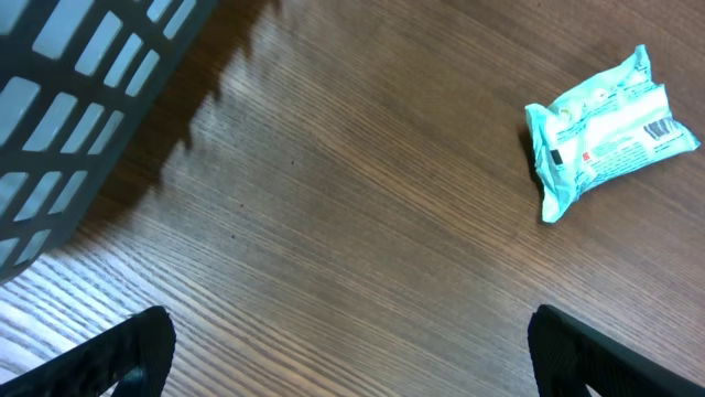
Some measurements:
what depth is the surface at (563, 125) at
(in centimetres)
23 cm.
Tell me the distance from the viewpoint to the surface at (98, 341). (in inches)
Somewhere near 3 in.
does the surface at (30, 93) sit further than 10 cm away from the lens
yes
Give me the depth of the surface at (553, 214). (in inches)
It's about 10 in away.
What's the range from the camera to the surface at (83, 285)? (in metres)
Around 0.24 m.
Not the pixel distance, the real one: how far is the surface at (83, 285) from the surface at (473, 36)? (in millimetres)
Best guess: 321 mm.
